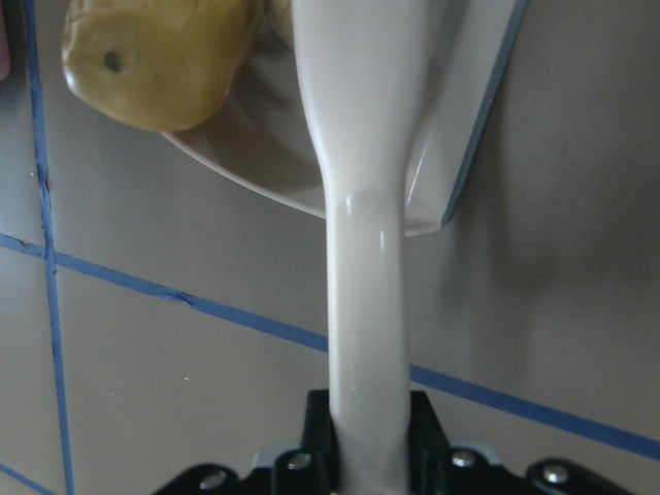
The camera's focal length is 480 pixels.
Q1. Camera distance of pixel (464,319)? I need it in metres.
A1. 0.24 metres.

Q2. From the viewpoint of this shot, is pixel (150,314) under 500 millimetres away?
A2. yep

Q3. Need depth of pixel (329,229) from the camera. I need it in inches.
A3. About 5 inches.

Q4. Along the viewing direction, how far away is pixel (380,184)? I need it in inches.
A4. The camera is 5 inches from pixel (380,184).

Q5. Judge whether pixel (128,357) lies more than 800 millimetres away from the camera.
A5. nope

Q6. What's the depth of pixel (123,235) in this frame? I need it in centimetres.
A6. Approximately 32 centimetres.

